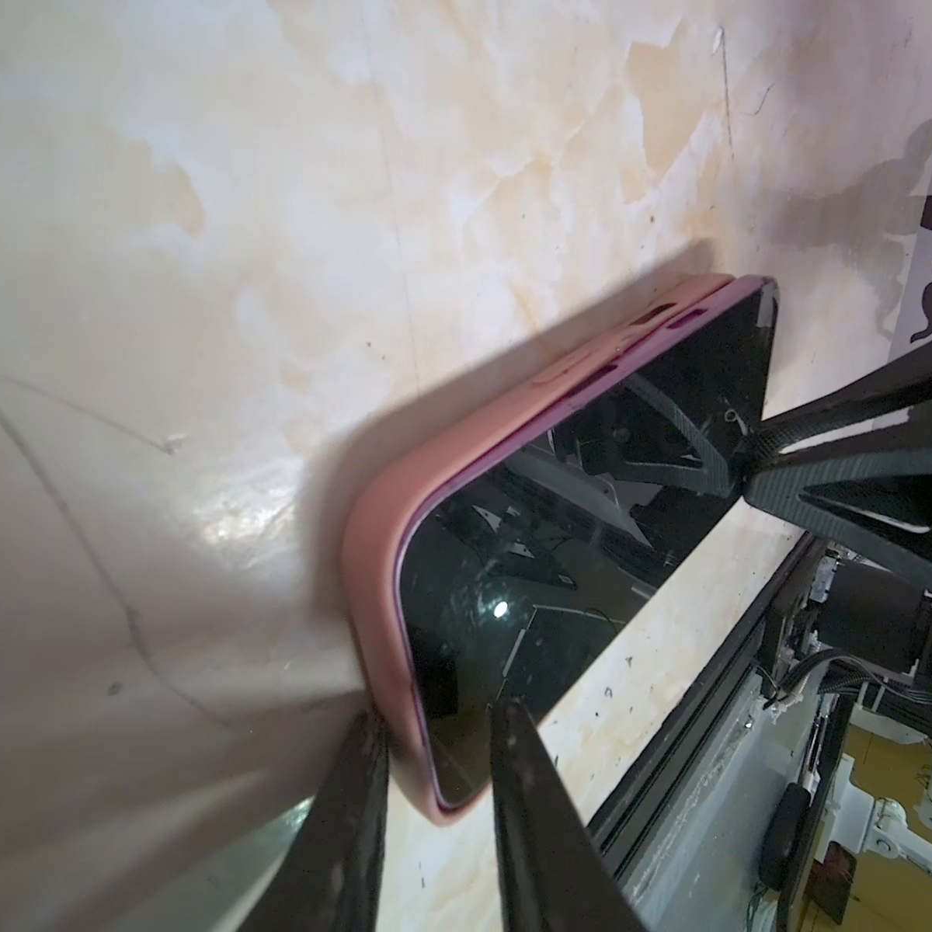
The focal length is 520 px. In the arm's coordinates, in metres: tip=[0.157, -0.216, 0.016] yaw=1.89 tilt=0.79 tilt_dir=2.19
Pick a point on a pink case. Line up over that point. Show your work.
Pink case: pixel (377, 558)
Where the gripper would land: (432, 746)
Gap right in the image ≈ -0.011 m
Gap up in the image ≈ 0.039 m
Image right, in the arm's axes = (cos(yaw), sin(yaw)) = (cos(1.89), sin(1.89)) = (-0.314, 0.949)
Image up, in the arm's axes = (-sin(yaw), cos(yaw)) = (-0.949, -0.314)
Move = gap right × image right + gap up × image up = -0.011 × (-0.314, 0.949) + 0.039 × (-0.949, -0.314) = (-0.034, -0.023) m
Goal = tip + move = (0.157, -0.216) + (-0.034, -0.023) = (0.123, -0.239) m
Length of the move = √((-0.034)² + (-0.023)²) = 0.041 m
Lined up before the move (within 0.02 m)? 0.041 ≥ 0.02, so no
